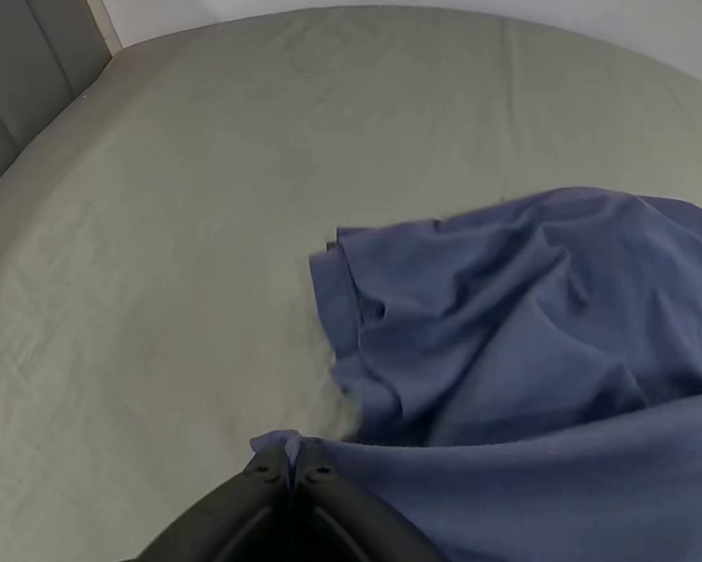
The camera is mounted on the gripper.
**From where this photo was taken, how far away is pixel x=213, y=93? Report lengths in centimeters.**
Roughly 34.1 centimeters from the viewpoint.

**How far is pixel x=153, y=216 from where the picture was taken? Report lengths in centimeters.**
Its depth is about 23.5 centimeters.

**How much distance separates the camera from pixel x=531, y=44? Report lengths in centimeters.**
Roughly 40.3 centimeters from the viewpoint.

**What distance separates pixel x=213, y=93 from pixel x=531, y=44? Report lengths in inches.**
About 16.6 inches apart.

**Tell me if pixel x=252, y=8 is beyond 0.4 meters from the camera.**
Yes.

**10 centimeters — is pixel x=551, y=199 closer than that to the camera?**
No.

